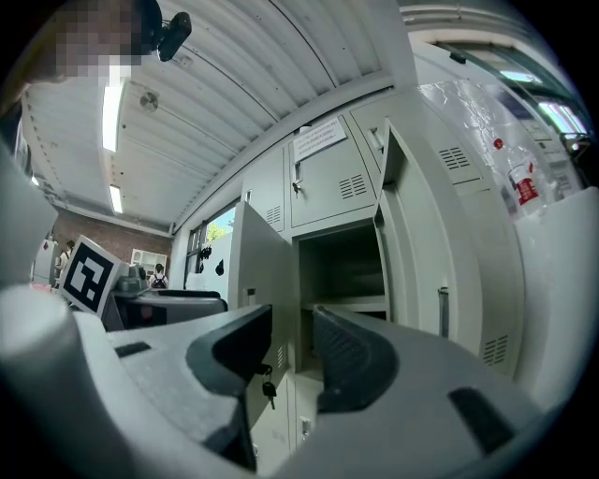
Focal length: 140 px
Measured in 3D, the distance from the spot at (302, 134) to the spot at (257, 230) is 531 mm.
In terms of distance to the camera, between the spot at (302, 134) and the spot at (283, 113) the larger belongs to the spot at (283, 113).
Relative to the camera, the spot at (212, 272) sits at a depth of 2213 mm.
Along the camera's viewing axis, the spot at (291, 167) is 524 mm out.
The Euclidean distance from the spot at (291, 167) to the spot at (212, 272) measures 2329 mm.
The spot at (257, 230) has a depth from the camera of 264 mm.
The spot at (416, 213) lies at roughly 123 mm from the camera.
